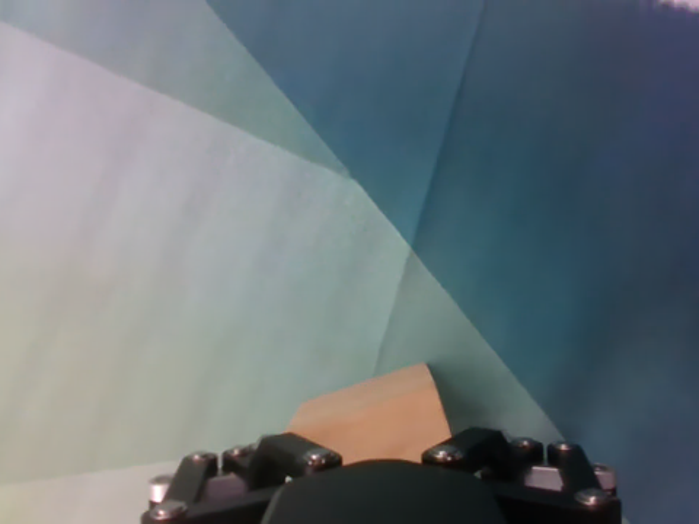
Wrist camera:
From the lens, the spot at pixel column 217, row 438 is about 30 cm away.
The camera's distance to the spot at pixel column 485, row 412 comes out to 30 cm.
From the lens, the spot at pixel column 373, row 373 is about 30 cm away.
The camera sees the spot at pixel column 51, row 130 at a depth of 31 cm.
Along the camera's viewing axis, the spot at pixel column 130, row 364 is 30 cm out.
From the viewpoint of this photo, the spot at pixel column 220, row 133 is 30 cm away.
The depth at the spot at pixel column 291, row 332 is 30 cm.
